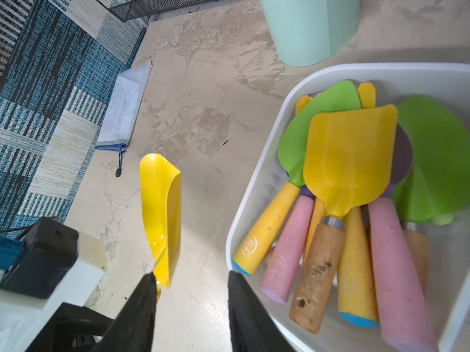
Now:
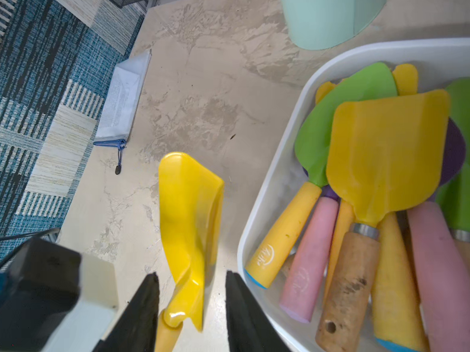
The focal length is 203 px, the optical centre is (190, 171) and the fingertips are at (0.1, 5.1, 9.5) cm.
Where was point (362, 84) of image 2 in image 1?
[332, 98]
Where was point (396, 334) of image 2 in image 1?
[354, 307]
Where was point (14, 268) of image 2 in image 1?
[29, 237]
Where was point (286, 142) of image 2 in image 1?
[269, 147]
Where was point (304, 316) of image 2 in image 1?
[281, 296]
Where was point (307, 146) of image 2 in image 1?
[288, 151]
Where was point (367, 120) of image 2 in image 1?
[336, 129]
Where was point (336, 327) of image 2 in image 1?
[305, 303]
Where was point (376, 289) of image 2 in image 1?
[340, 271]
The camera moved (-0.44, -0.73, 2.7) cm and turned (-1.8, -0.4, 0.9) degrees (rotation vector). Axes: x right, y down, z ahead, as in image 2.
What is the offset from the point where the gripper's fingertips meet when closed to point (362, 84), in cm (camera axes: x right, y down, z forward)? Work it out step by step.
In image 1: (332, 98)
Lens distortion: small
Without the rotation = (332, 98) rotated by (1.8, 0.4, -0.9) degrees = (335, 88)
Parallax in x = 335 - 362 = -27 px
Pixels from centre = 335 - 190 = 145 px
Depth = (focal length · move right - pixels from centre · move ahead) / parallax = (203 · (-0.44) - 145 · 2.7) / (-27) = (-89.32 - 391.5) / (-27) = -480.82 / (-27) = 17.8 cm
Right of the camera ≈ 15.2 cm
Down from the camera ≈ -7.2 cm
From the fingertips = (right, down, depth) - fingertips = (15.2, -7.2, 17.8) - (0.1, 5.1, 9.5) = (15.1, -12.3, 8.3) cm
Would the fingertips close on that exact spot? no
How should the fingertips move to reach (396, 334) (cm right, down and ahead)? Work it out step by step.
In image 1: (354, 307)
Lens distortion: small
Without the rotation = (354, 307) rotated by (1.8, 0.4, -0.9) degrees = (355, 296)
Parallax in x = 355 - 396 = -41 px
Pixels from centre = 355 - 190 = 165 px
Depth = (focal length · move right - pixels from centre · move ahead) / parallax = (203 · (-0.44) - 165 · 2.7) / (-41) = (-89.32 - 445.5) / (-41) = -534.82 / (-41) = 13.0 cm
Right of the camera ≈ 13.3 cm
Down from the camera ≈ 9.8 cm
From the fingertips = (right, down, depth) - fingertips = (13.3, 9.8, 13.0) - (0.1, 5.1, 9.5) = (13.2, 4.7, 3.5) cm
Would the fingertips close on that exact spot? no
